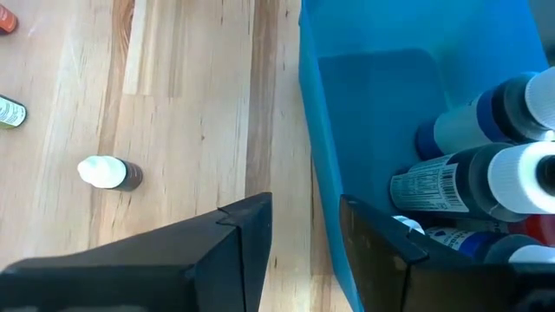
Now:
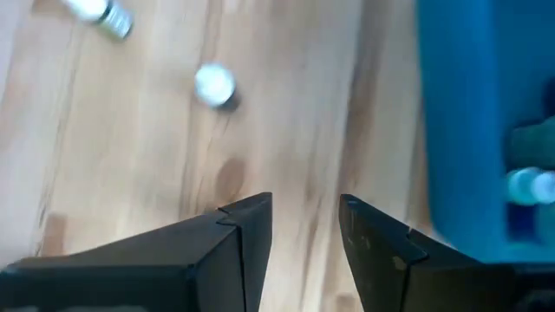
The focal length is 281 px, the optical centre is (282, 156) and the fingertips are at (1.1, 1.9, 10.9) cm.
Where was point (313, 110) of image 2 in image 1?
[215, 176]
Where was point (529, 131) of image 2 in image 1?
[399, 181]
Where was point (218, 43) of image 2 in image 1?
[118, 124]
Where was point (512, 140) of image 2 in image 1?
[391, 191]
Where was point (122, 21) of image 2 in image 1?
[16, 112]
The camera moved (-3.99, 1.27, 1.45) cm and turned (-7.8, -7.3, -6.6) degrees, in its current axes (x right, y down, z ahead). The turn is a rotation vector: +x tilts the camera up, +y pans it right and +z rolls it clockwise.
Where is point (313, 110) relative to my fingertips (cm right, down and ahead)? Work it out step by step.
In image 1: (215, 176)
Lens distortion: small
With the camera's turn undone = (215, 176) rotated by (7.8, 7.3, 6.6) degrees = (252, 132)
Disparity in x = 252 - 313 = -61 px
Pixels from centre = 252 - 282 = -30 px
Depth = (focal length * move right - pixels from centre * move ahead) / disparity = (281 * (-3.99) - (-30) * 1.45) / (-61) = (-1121.19 - (-43.5)) / (-61) = -1077.69 / (-61) = 17.7 cm
Right of the camera = (x - centre x) * depth / focal length = (313 - 282) * 17.7 / 281 = 2.0 cm
Down from the camera = (y - centre y) * depth / focal length = (110 - 156) * 17.7 / 281 = -2.9 cm
From the fingertips = (right, down, depth) - fingertips = (2.0, -2.9, 17.7) - (1.1, 1.9, 10.9) = (0.9, -4.8, 6.8) cm
Between the fingers? no
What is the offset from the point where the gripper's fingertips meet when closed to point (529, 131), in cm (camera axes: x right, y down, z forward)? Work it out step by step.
In image 1: (399, 181)
Lens distortion: small
With the camera's turn undone = (399, 181) rotated by (7.8, 7.3, 6.6) degrees = (441, 159)
Disparity in x = 441 - 529 = -88 px
Pixels from centre = 441 - 282 = 159 px
Depth = (focal length * move right - pixels from centre * move ahead) / disparity = (281 * (-3.99) - 159 * 1.45) / (-88) = (-1121.19 - 230.55) / (-88) = -1351.74 / (-88) = 15.4 cm
Right of the camera ~ 13.7 cm
Down from the camera ~ -1.4 cm
From the fingertips = (right, down, depth) - fingertips = (13.7, -1.4, 15.4) - (1.1, 1.9, 10.9) = (12.6, -3.3, 4.5) cm
Between the fingers? no
